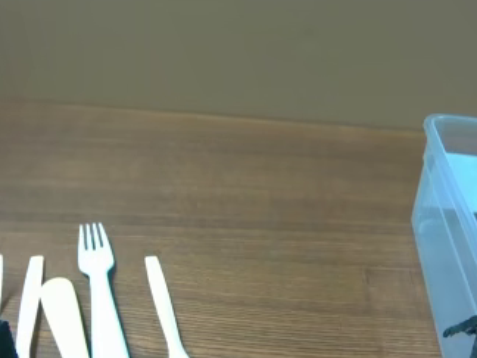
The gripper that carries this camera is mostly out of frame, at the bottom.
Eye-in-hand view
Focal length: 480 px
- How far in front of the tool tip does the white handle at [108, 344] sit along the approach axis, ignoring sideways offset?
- roughly 5.7 inches
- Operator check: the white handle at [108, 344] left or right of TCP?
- left
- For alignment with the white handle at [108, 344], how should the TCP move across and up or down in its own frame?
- left: 3.3 inches / down: 5.9 inches
